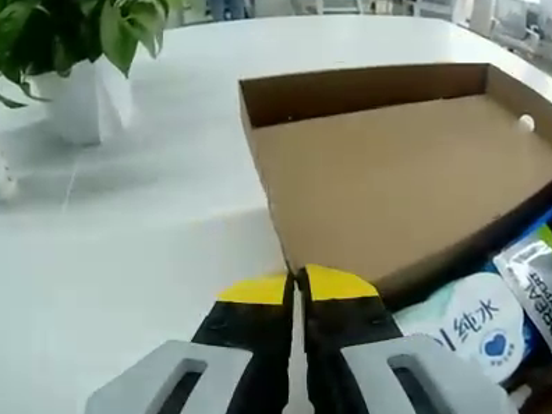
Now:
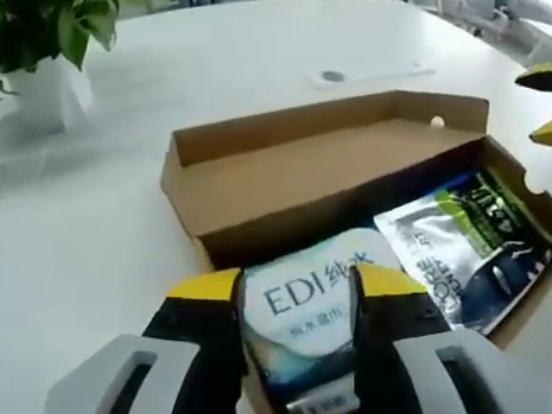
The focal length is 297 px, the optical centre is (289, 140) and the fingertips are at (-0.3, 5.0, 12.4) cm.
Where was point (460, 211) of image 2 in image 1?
out of view
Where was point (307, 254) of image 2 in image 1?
[427, 307]
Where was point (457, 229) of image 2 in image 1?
out of view
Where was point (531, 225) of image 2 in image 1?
out of view
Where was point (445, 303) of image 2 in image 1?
out of view
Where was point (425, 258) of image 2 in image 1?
[541, 299]
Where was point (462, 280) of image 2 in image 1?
out of view
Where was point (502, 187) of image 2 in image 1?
out of view
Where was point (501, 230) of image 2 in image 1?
out of view
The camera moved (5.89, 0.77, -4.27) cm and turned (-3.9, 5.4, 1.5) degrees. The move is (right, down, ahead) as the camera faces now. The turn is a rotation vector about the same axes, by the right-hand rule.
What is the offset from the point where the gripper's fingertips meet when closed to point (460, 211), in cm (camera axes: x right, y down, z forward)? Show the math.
In image 1: out of view, so can't triangulate
Depth ≈ 21.5 cm
Right of the camera ≈ 14.4 cm
Down from the camera ≈ 5.9 cm
From the fingertips = (right, down, depth) − fingertips = (14.4, 5.9, 21.5) − (-0.3, 5.0, 12.4) = (14.7, 0.9, 9.1) cm
Is that point where the fingertips would close? no
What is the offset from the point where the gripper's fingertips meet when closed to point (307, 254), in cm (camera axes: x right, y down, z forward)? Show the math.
In image 1: (427, 307)
Lens distortion: too large to triangulate
Depth ≈ 19.4 cm
Right of the camera ≈ 1.2 cm
Down from the camera ≈ 7.8 cm
From the fingertips = (right, down, depth) − fingertips = (1.2, 7.8, 19.4) − (-0.3, 5.0, 12.4) = (1.5, 2.8, 7.0) cm
Is that point where the fingertips would close? no
